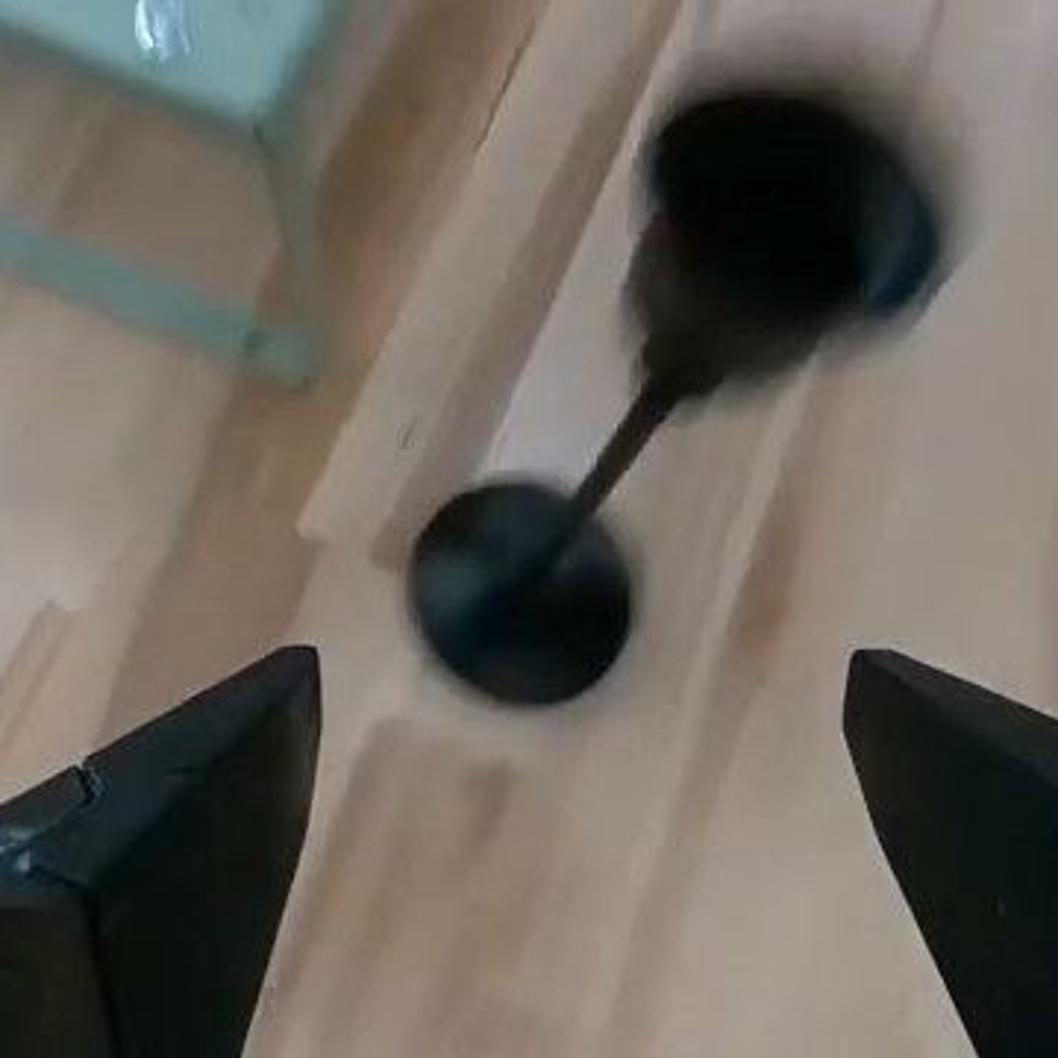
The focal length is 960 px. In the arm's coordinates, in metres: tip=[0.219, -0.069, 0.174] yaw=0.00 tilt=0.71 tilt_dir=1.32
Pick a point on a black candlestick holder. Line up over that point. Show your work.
Black candlestick holder: pixel (504, 583)
Where the gripper would land: (404, 806)
Offset right in the picture ~ 0.026 m
Offset up in the picture ~ 0.064 m
Picture right, in the arm's axes = (cos(yaw), sin(yaw)) = (cos(0.00), sin(0.00)) = (1.000, 0.000)
Picture up, in the arm's axes = (-sin(yaw), cos(yaw)) = (0.000, 1.000)
Move = offset right * picture right + offset up * picture up = 0.026 * (1.000, 0.000) + 0.064 * (0.000, 1.000) = (0.026, 0.064) m
New position = tip + move = (0.219, -0.069) + (0.026, 0.064) = (0.245, -0.005) m
Length of the move = sqrt(0.026**2 + 0.064**2) = 0.069 m
Lined up before the move (within 0.02 m)? 0.069 >= 0.02, so no
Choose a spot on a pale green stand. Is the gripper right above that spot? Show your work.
Pale green stand: pixel (230, 83)
Where the gripper would land: (404, 806)
Offset right in the picture ~ -0.051 m
Offset up in the picture ~ 0.115 m
Picture right, in the arm's axes = (cos(yaw), sin(yaw)) = (cos(0.00), sin(0.00)) = (1.000, 0.000)
Picture up, in the arm's axes = (-sin(yaw), cos(yaw)) = (0.000, 1.000)
Move = offset right * picture right + offset up * picture up = -0.051 * (1.000, 0.000) + 0.115 * (0.000, 1.000) = (-0.051, 0.115) m
New position = tip + move = (0.219, -0.069) + (-0.051, 0.115) = (0.168, 0.046) m
Length of the move = sqrt((-0.051)**2 + 0.115**2) = 0.126 m
Lined up (within 0.02 m)? 0.126 >= 0.02, so no
